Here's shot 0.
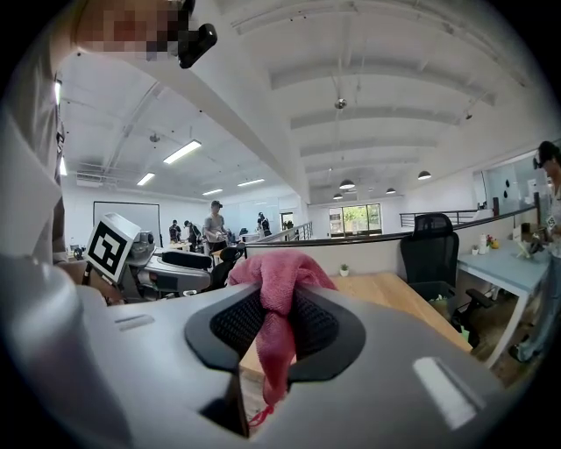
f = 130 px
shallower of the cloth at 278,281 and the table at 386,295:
the cloth
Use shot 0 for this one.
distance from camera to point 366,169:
517 centimeters
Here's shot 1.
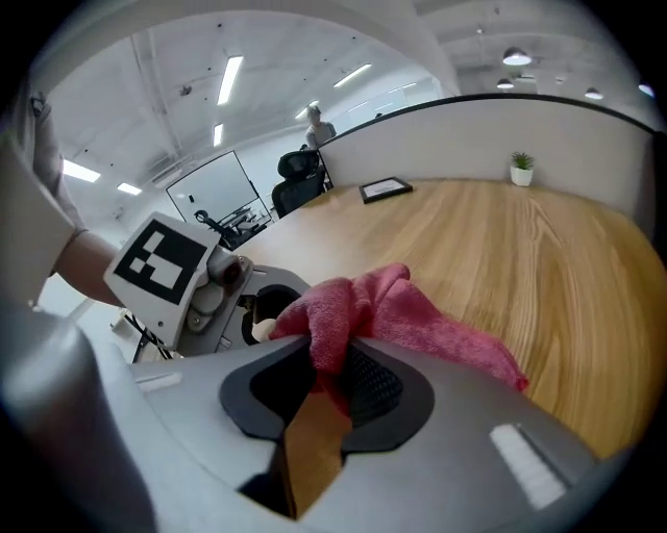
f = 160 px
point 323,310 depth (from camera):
10 centimeters
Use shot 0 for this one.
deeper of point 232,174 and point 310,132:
point 232,174
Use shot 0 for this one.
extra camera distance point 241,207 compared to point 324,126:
309 centimeters
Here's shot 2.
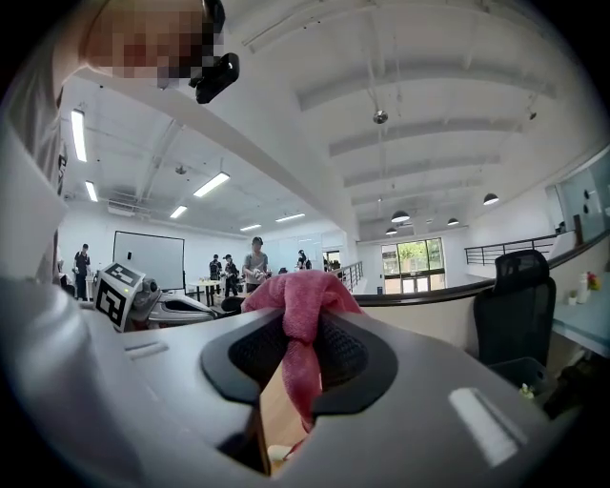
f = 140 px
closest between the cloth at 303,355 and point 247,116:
the cloth at 303,355
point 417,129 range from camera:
218 centimeters
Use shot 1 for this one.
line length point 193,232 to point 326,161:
85 centimeters
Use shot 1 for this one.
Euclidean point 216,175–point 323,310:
285 centimeters
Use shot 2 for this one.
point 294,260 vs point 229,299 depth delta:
497 centimeters
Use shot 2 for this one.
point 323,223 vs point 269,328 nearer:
point 269,328
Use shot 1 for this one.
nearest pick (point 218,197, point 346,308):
point 346,308
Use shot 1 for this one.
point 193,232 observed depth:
10 centimeters
